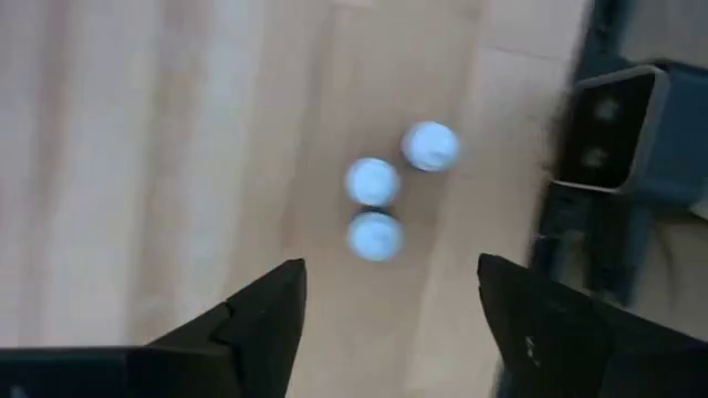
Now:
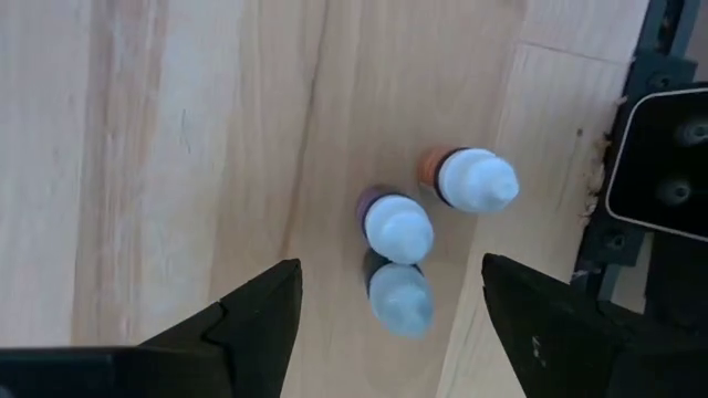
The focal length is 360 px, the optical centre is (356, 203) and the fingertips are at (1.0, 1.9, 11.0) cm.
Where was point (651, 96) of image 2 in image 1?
[582, 86]
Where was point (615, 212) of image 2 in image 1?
[567, 181]
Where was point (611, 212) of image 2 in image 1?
[562, 182]
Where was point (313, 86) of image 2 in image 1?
[317, 81]
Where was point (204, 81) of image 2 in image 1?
[236, 80]
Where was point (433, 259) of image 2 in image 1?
[409, 218]
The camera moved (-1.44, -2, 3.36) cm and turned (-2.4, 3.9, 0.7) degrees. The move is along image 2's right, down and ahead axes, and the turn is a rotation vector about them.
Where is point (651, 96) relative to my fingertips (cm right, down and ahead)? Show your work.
Same point in image 1: (582, 86)
Lens distortion: small
With the camera's turn undone = (582, 86) rotated by (2.4, -3.9, -0.7) degrees = (551, 71)
Disparity in x = 551 - 651 = -100 px
Pixels from centre = 551 - 356 = 195 px
Depth = (focal length × move right - pixels from centre × move ahead) / disparity = (360 × (-1.44) - 195 × 3.36) / (-100) = (-518.4 - 655.2) / (-100) = -1173.6 / (-100) = 11.7 cm
Right of the camera = (x - centre x) × depth / focal length = (651 - 356) × 11.7 / 360 = 9.6 cm
Down from the camera = (y - centre y) × depth / focal length = (96 - 203) × 11.7 / 360 = -3.5 cm
From the fingertips = (right, down, depth) - fingertips = (9.6, -3.5, 11.7) - (1.0, 1.9, 11.0) = (8.6, -5.4, 0.7) cm
If I closed now, would that point be between the fingertips? no
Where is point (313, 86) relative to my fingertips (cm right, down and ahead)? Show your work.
Same point in image 1: (317, 81)
Lens distortion: small
With the camera's turn undone = (317, 81) rotated by (2.4, -3.9, -0.7) degrees = (290, 63)
Disparity in x = 290 - 313 = -23 px
Pixels from centre = 290 - 356 = -66 px
Depth = (focal length × move right - pixels from centre × move ahead) / disparity = (360 × (-1.44) - (-66) × 3.36) / (-23) = (-518.4 - (-221.76)) / (-23) = -296.64 / (-23) = 12.9 cm
Right of the camera = (x - centre x) × depth / focal length = (313 - 356) × 12.9 / 360 = -1.5 cm
Down from the camera = (y - centre y) × depth / focal length = (86 - 203) × 12.9 / 360 = -4.2 cm
From the fingertips = (right, down, depth) - fingertips = (-1.5, -4.2, 12.9) - (1.0, 1.9, 11.0) = (-2.5, -6.1, 1.9) cm
If I closed now, would that point be between the fingertips? no
